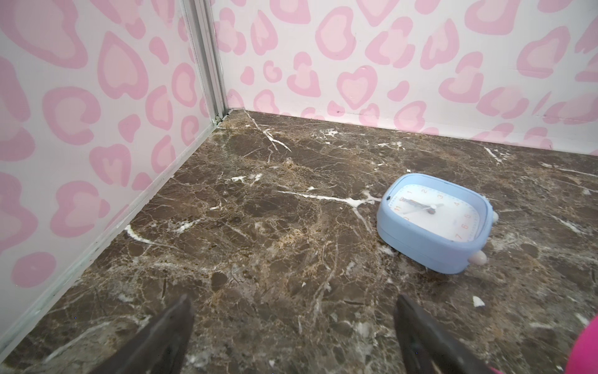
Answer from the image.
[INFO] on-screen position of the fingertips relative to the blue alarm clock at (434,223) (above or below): below
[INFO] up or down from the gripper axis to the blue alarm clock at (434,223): down
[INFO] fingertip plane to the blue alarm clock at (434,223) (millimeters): 104
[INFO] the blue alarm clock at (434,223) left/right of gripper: right
